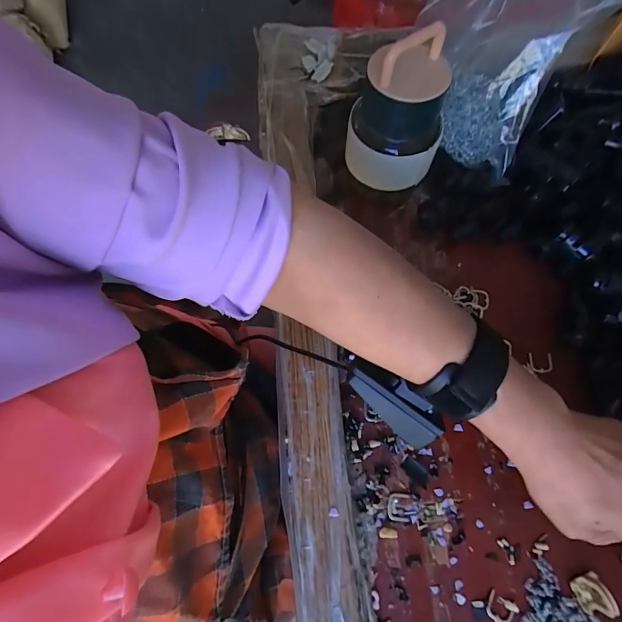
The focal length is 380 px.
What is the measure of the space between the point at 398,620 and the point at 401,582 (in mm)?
23

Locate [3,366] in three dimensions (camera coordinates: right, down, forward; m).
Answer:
(-0.092, 0.017, 0.113)

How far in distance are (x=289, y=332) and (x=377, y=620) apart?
21.0 centimetres

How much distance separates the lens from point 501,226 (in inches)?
13.56

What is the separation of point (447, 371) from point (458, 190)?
8.26 inches

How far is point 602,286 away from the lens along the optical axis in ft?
0.99

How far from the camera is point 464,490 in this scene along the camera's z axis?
11.41 inches

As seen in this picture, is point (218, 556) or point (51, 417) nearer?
point (51, 417)

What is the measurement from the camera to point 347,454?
293mm

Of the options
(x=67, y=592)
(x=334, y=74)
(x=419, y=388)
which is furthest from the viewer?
(x=334, y=74)

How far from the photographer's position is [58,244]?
5.30 inches

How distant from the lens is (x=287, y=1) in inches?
25.18

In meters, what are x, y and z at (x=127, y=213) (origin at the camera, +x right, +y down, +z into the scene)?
(-0.066, -0.035, 0.136)

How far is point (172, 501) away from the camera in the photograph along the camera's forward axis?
9.26 inches

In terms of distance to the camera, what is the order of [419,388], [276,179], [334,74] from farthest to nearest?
1. [334,74]
2. [419,388]
3. [276,179]

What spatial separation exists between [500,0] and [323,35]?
0.19 metres

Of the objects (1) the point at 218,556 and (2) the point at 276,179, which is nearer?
(2) the point at 276,179

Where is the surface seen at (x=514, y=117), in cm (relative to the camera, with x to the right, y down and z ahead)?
(16.9, -16.1, 31.4)

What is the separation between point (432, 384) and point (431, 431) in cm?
5.5

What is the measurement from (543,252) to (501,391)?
198 millimetres

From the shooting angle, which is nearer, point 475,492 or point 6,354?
point 6,354

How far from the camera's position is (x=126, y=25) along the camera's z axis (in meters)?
0.19

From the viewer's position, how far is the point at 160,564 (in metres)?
0.21
